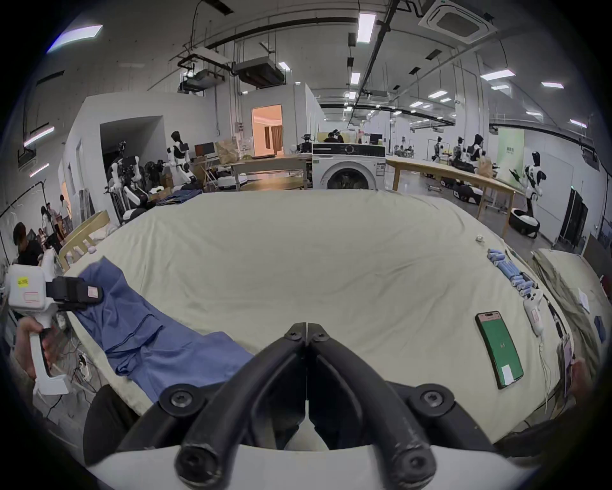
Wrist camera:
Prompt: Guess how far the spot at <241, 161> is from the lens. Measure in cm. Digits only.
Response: 150.4

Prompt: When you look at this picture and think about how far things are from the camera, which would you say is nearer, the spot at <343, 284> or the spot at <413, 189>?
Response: spot at <343, 284>

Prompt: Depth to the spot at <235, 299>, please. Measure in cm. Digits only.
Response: 31.9

